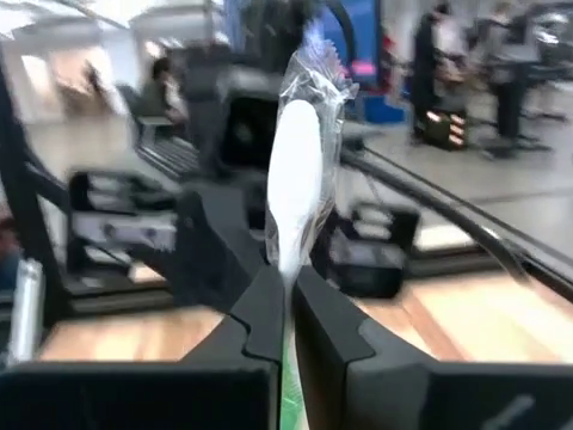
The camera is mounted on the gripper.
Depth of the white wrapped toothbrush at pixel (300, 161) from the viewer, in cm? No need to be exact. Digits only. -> 11
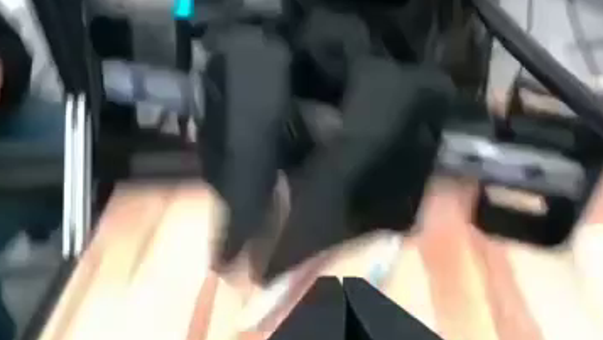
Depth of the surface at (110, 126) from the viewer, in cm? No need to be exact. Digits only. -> 58
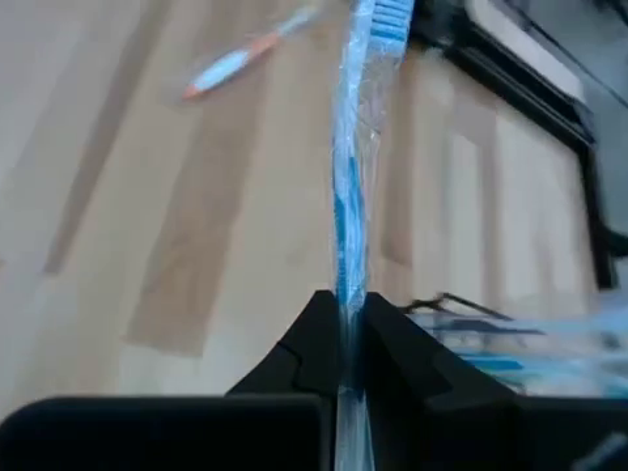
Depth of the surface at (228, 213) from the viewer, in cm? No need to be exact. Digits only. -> 29
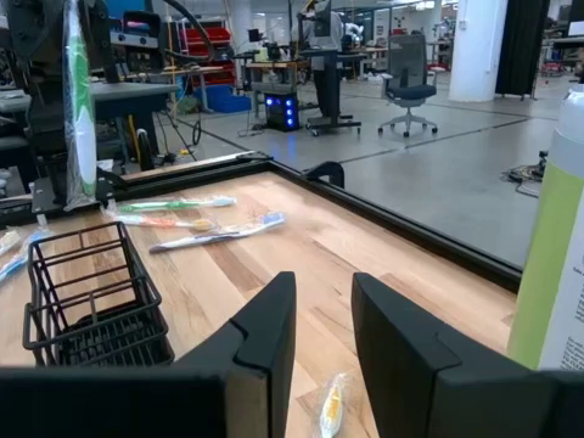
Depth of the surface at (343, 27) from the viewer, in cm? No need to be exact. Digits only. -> 476
